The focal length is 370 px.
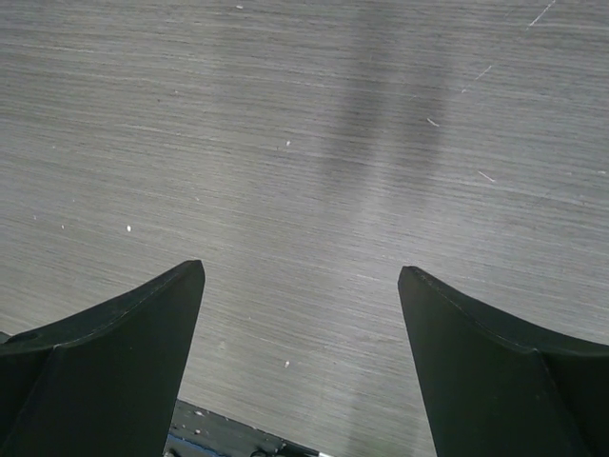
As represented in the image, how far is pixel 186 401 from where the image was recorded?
1.293ft

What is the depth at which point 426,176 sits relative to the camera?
24.1cm

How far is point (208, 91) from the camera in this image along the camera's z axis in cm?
26.5

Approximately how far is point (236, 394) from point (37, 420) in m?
0.333

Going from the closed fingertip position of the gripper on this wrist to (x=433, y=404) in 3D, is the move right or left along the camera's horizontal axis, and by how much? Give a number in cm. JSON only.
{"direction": "right", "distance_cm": 4.1}

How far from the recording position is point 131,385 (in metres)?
0.091

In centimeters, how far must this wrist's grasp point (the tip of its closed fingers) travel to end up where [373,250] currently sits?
13.1

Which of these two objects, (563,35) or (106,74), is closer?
(563,35)

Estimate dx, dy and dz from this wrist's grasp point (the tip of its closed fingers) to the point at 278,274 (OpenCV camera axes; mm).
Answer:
(-20, 20, 152)

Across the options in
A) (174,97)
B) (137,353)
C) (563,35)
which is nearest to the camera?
(137,353)

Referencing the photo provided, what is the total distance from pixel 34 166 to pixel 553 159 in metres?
0.414

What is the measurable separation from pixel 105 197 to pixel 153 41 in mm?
142

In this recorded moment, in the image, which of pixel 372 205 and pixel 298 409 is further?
pixel 298 409

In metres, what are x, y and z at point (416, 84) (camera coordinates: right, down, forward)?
(0.066, -0.087, 0.223)

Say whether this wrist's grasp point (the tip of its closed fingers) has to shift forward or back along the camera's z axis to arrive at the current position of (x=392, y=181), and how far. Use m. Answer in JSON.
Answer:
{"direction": "forward", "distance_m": 0.099}

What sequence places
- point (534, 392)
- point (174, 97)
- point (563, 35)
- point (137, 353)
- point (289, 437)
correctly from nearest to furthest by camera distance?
point (534, 392)
point (137, 353)
point (563, 35)
point (174, 97)
point (289, 437)

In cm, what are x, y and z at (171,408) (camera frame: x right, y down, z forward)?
(-4.3, 5.8, 11.9)

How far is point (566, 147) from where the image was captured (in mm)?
212

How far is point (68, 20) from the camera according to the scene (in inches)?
10.93

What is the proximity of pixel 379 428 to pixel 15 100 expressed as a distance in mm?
428

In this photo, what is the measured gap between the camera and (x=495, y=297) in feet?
0.836

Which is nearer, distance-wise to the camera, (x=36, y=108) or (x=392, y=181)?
(x=392, y=181)

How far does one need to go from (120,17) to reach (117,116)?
7.1 centimetres

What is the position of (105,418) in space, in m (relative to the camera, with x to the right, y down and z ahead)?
(-0.043, 0.041, 0.079)

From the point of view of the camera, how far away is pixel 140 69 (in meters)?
0.274

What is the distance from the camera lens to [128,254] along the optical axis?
1.127 feet

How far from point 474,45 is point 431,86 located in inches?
1.18
